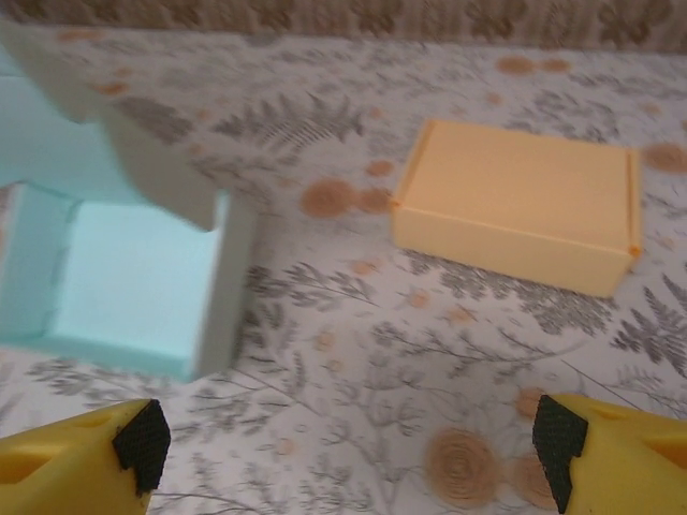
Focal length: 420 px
How wide does the closed orange cardboard box at (515, 204) measure?
Answer:
around 152 millimeters
Depth estimate for the closed orange cardboard box at (515, 204), please.
Answer:
around 272 millimeters
